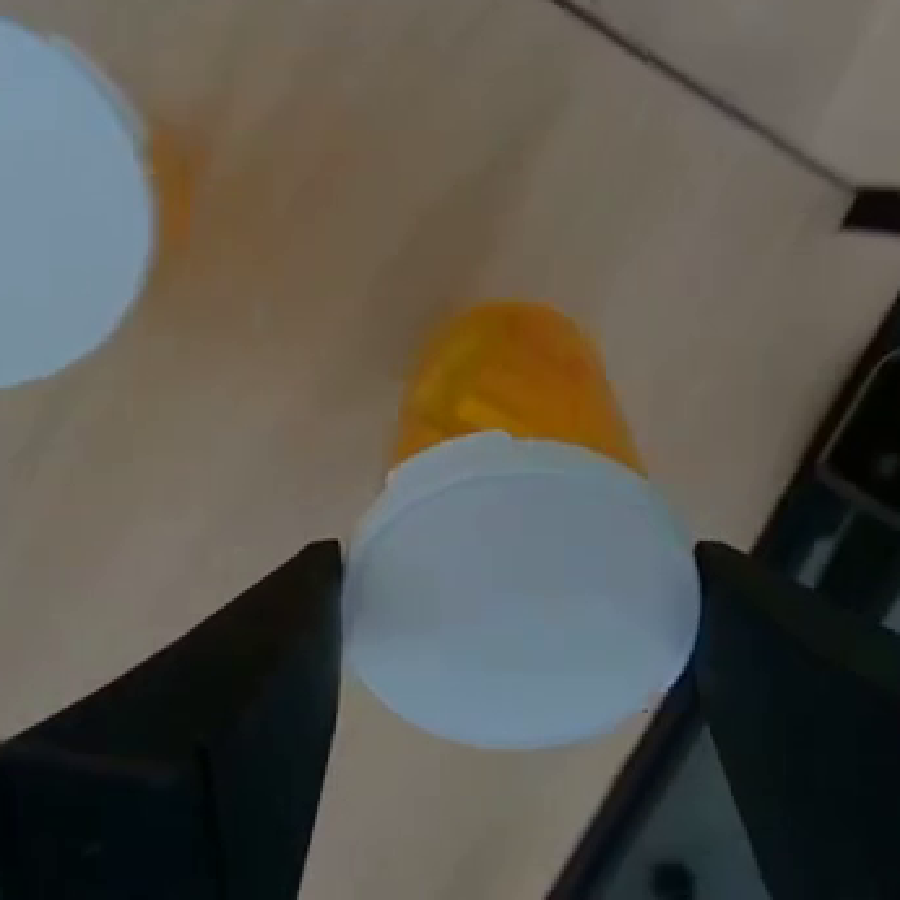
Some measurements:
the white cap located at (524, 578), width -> Around 0.041 m.
